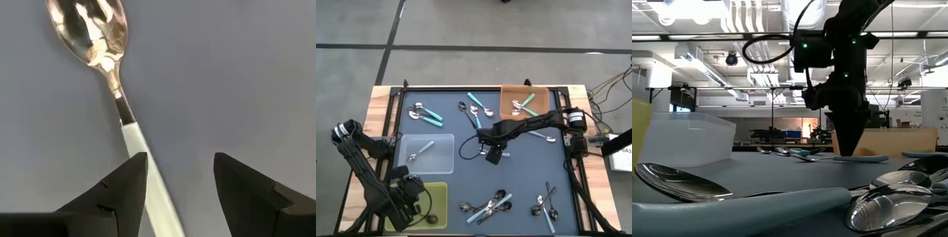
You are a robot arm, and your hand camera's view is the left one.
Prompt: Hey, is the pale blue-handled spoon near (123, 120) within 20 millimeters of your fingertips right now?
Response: No

